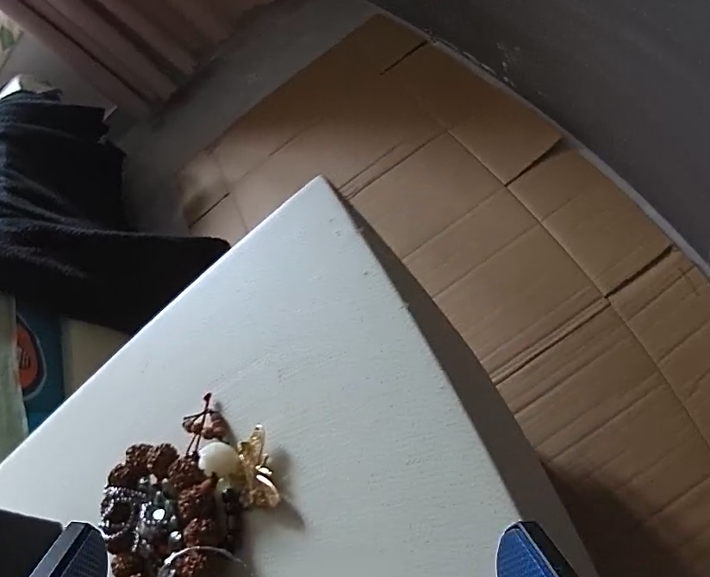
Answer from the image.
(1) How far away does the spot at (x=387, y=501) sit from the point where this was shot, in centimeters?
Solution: 20.1cm
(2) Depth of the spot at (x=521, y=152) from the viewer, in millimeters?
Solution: 803mm
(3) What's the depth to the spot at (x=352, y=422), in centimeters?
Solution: 22.7cm
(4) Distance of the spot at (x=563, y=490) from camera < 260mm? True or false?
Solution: False
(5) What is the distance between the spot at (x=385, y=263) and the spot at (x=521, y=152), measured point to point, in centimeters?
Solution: 62.7cm
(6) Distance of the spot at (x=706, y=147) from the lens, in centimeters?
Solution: 44.2cm
